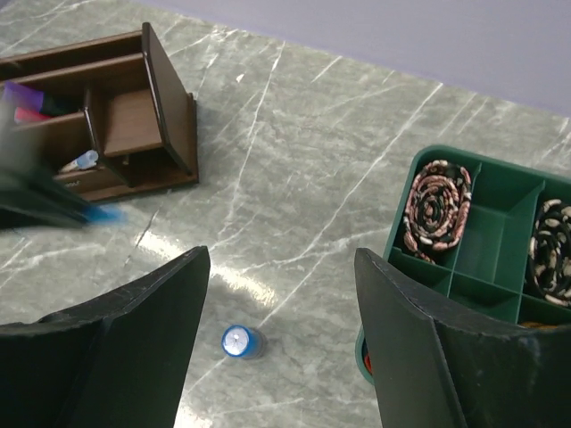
Q1. Could you estimate how far the purple marker at [20, 95] is from the fingertips of the gripper? Give it in centimetres. Leave out the unit.
A1. 38.8

Q2. Estimate depth: the green divided tray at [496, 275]. Give it in centimetres. Leave out the unit.
A2. 37.5

Q3. which way to nudge the arm for the green divided tray, left or right
A3. right

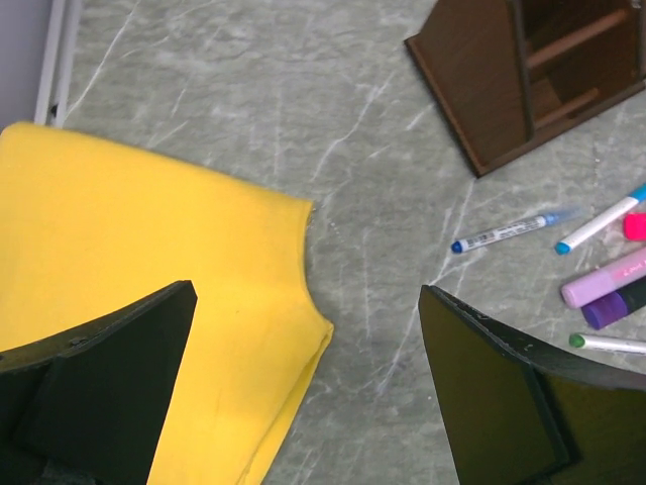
Q4. Could you estimate how far the yellow cloth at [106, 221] is from the fingertips of the gripper? Give it in centimetres. Leave out the unit.
A4. 24.2

Q5. Estimate depth: the brown organiser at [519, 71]. Give it in centimetres. Leave out the unit.
A5. 26.5

Q6. which way to nudge the arm for the brown organiser, left or right
A6. right

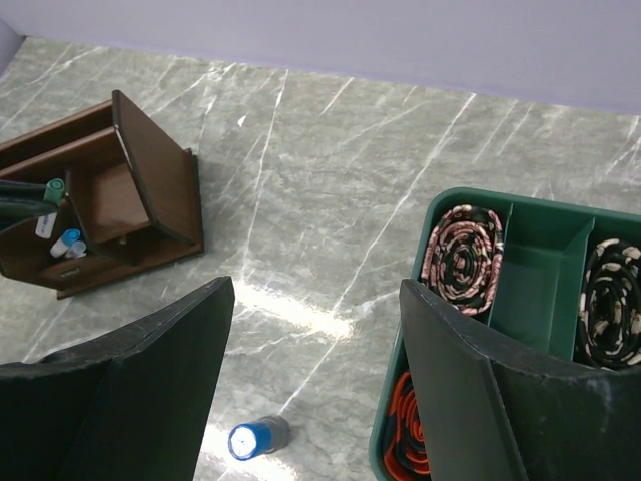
Q7. Could you estimate how far the green divided tray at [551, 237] is from the fingertips of the gripper? Give it in centimetres. Leave out the unit.
A7. 28.7

